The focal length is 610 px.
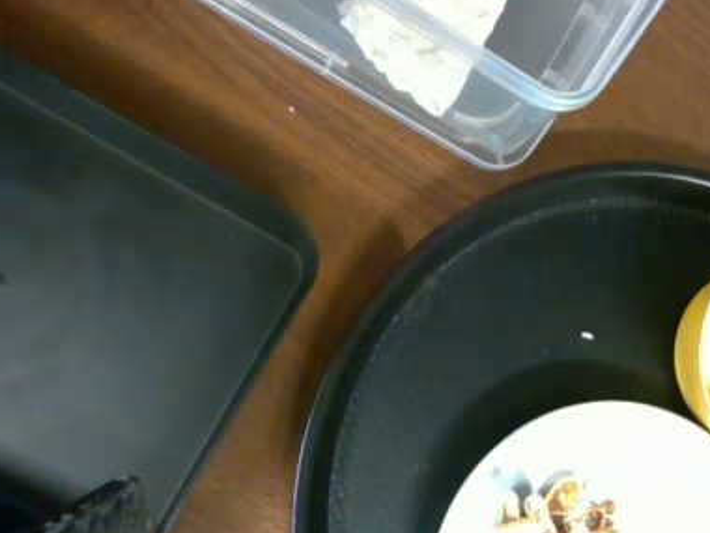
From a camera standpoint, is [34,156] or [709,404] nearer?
[709,404]

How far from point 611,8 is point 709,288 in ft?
0.542

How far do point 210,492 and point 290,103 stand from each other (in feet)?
0.660

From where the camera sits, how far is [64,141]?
326mm

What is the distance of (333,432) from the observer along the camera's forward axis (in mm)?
303

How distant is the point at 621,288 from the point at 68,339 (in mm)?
284

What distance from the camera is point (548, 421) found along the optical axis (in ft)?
0.958

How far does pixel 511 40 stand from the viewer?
334 mm

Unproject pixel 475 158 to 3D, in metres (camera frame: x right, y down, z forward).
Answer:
(0.066, -0.059, 0.325)

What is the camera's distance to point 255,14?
1.101ft

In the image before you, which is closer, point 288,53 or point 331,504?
point 331,504

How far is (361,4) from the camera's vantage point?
11.49 inches

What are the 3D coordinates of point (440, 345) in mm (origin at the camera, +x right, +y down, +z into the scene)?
(45, 41, 312)

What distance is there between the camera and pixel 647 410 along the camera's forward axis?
0.287 m

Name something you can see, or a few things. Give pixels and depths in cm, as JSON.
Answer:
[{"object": "flat black tray", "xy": [21, 331], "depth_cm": 31.4}]

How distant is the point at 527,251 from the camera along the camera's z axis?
1.045 feet

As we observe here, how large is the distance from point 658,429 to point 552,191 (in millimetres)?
136
